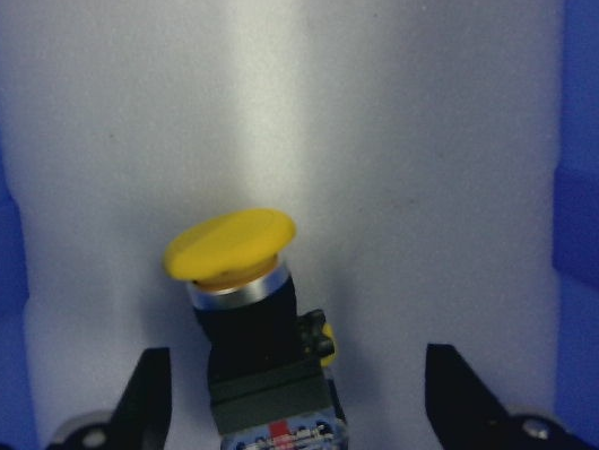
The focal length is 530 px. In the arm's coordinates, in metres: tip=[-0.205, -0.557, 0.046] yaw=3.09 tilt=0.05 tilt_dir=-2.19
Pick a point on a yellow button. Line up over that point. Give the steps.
Yellow button: at (224, 252)
Going straight down, the gripper lands at: (296, 367)
Offset right in the picture ≈ -0.021 m
Offset up in the picture ≈ 0.040 m
Picture right, in the arm's axes = (cos(yaw), sin(yaw)) = (cos(3.09), sin(3.09)) = (-0.999, 0.052)
Picture up, in the arm's axes = (-sin(yaw), cos(yaw)) = (-0.052, -0.999)
Move = offset right × picture right + offset up × picture up = -0.021 × (-0.999, 0.052) + 0.040 × (-0.052, -0.999) = (0.019, -0.041) m
New position = tip + move = (-0.205, -0.557) + (0.019, -0.041) = (-0.186, -0.598) m
Distance to move = √(0.019² + (-0.041)²) = 0.045 m
Lined up before moving (within 0.02 m)? 0.045 ≥ 0.02, so no
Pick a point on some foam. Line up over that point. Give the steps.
Foam: at (341, 68)
Going straight down, the gripper lands at: (296, 367)
Offset right in the picture ≈ 0.016 m
Offset up in the picture ≈ 0.091 m
Picture right, in the arm's axes = (cos(yaw), sin(yaw)) = (cos(3.09), sin(3.09)) = (-0.999, 0.052)
Picture up, in the arm's axes = (-sin(yaw), cos(yaw)) = (-0.052, -0.999)
Move = offset right × picture right + offset up × picture up = 0.016 × (-0.999, 0.052) + 0.091 × (-0.052, -0.999) = (-0.021, -0.090) m
New position = tip + move = (-0.205, -0.557) + (-0.021, -0.090) = (-0.226, -0.647) m
Distance to move = √((-0.021)² + (-0.090)²) = 0.092 m
Lined up before moving (within 0.02 m)? 0.092 ≥ 0.02, so no
